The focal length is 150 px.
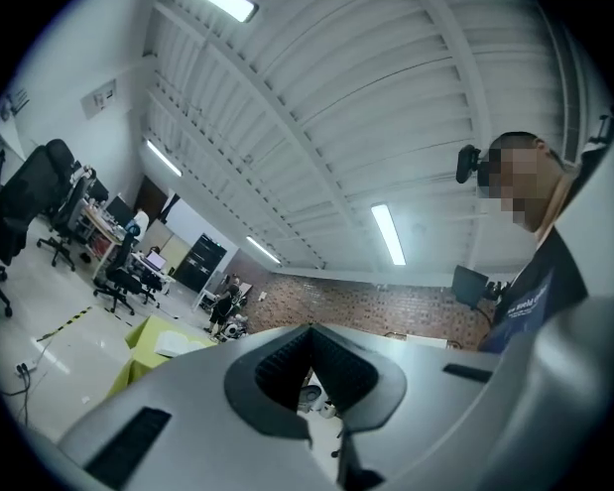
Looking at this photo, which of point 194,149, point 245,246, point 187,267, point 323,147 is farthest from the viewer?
point 187,267

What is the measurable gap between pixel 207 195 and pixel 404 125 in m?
4.233

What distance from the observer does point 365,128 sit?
4.090ft

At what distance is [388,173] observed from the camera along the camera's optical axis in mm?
1519

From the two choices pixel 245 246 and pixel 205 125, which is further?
pixel 245 246

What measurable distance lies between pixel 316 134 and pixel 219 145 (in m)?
1.766

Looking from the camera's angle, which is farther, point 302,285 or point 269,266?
point 269,266

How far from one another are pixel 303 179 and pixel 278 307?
3352 millimetres

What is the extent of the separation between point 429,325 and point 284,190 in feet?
10.443

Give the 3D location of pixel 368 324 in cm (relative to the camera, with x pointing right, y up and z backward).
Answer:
(107.8, -139.5, -235.0)

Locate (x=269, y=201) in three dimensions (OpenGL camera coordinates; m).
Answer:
(-0.738, 0.858, -2.850)

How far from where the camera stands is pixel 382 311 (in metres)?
2.349

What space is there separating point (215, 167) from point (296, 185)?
5.984 feet

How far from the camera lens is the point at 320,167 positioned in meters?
1.702

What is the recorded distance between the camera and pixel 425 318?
1843mm

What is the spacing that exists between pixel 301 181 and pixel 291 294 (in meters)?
2.993

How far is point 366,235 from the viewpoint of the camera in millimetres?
2483

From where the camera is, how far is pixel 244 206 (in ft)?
11.014

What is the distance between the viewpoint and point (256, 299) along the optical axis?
4.772 meters

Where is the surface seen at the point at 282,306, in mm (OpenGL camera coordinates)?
(-678, -1652, -3908)

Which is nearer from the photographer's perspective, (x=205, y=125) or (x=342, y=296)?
(x=205, y=125)

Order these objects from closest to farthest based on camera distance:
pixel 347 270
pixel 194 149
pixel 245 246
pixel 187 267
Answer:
pixel 194 149 < pixel 347 270 < pixel 245 246 < pixel 187 267

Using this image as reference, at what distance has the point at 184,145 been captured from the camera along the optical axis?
2.335 meters
